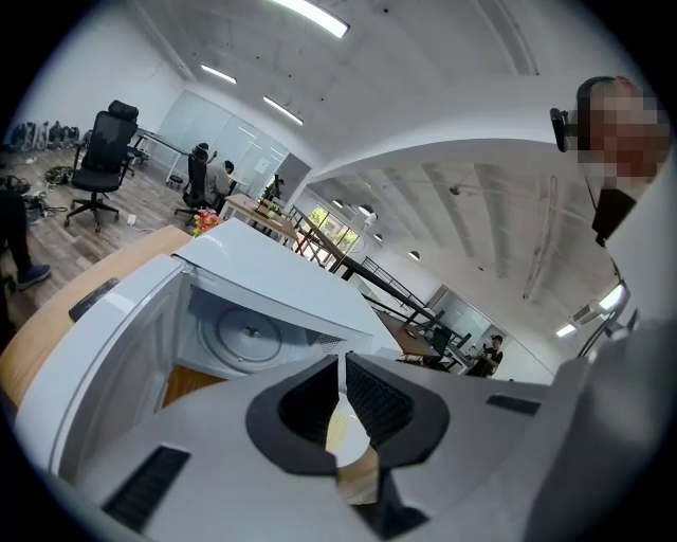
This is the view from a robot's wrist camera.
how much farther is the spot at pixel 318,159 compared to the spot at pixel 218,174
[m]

approximately 2.63 m

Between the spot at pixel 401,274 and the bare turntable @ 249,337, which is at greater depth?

the spot at pixel 401,274

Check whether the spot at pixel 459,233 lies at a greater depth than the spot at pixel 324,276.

yes

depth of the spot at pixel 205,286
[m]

approximately 0.16 m

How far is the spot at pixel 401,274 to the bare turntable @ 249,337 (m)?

approximately 6.30 m

